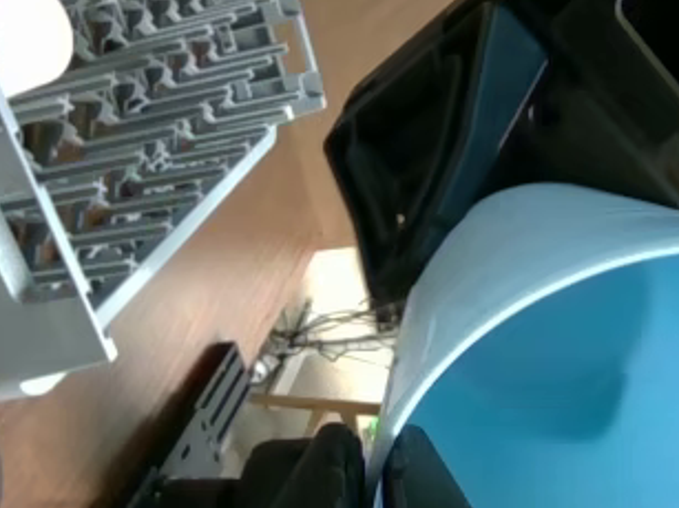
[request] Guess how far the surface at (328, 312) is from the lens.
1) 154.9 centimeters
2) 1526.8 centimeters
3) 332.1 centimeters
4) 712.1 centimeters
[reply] 3
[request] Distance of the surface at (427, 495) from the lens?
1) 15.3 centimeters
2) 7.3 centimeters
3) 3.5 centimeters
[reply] 2
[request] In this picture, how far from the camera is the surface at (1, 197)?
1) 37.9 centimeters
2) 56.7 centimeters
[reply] 1
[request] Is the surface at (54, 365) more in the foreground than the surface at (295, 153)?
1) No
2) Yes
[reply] 2
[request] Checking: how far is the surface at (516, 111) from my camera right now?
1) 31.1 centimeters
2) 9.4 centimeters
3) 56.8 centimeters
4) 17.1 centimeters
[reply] 4
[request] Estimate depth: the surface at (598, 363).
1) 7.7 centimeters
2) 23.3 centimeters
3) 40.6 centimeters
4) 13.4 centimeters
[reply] 4
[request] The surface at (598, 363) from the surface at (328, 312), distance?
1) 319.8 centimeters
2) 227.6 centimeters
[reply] 1
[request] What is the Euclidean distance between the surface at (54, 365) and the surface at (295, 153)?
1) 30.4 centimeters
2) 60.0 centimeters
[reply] 2
